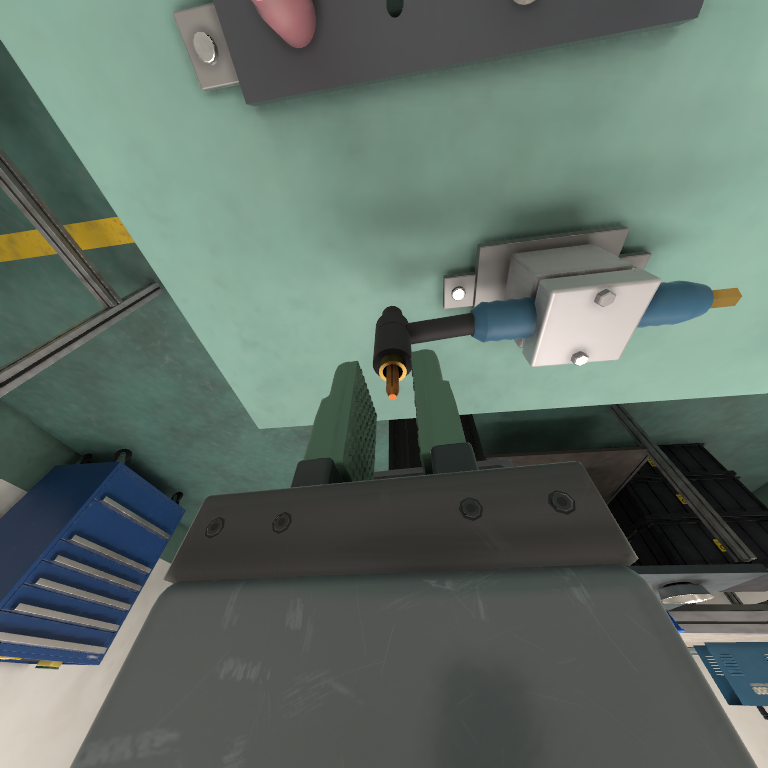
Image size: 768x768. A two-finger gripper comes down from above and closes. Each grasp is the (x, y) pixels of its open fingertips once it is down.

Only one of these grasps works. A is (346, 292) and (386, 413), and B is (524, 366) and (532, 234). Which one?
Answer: B

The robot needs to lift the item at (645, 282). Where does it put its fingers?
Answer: [[508, 360], [531, 235]]

